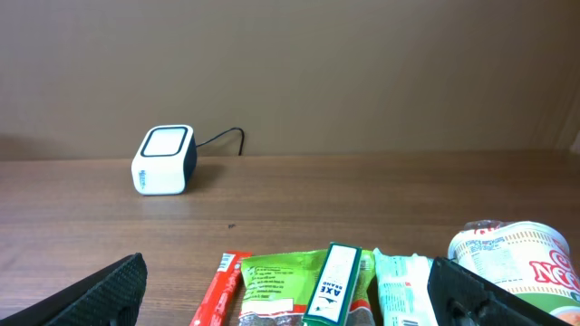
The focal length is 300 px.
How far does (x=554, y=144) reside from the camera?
0.59 m

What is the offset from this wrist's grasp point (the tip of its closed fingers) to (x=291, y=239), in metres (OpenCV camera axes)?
(0.006, 0.067, 0.293)

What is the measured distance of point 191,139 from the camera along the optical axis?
21.04 inches

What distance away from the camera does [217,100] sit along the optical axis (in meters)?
0.59

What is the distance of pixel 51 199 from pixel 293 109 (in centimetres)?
46.4

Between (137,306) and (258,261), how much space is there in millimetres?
229

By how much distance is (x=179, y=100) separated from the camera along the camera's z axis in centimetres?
59.9

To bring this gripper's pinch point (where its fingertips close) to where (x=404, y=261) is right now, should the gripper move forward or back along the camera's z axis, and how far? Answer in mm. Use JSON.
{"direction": "forward", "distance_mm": 207}

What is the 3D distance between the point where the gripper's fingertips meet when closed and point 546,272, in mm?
245

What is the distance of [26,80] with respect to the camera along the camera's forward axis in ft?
1.97

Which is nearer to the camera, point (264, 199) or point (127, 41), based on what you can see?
point (264, 199)

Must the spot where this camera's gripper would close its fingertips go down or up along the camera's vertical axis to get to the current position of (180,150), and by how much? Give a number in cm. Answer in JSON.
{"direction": "up", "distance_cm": 5.4}

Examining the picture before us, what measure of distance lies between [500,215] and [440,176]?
4.84 inches

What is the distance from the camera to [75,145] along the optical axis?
2.173 ft

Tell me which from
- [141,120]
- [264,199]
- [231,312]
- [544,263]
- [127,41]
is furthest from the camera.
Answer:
[141,120]

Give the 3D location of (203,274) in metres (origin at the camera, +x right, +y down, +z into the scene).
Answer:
(-0.097, 0.131, 0.339)

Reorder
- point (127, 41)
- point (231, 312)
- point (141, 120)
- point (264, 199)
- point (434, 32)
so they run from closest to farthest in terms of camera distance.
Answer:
point (231, 312)
point (264, 199)
point (434, 32)
point (127, 41)
point (141, 120)

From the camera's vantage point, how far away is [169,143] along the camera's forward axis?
0.52 m

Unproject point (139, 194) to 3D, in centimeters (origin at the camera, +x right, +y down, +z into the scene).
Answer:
(-25.9, 5.6, 51.2)

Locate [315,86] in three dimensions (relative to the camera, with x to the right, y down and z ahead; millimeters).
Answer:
(55, -147, 569)

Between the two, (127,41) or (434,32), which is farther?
(127,41)

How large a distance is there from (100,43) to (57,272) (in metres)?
0.42

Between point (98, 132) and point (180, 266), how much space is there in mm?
453

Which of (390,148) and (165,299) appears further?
(390,148)

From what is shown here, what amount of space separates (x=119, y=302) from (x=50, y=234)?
1.479 feet

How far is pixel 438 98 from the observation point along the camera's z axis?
56.3 cm

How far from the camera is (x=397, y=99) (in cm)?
56.9
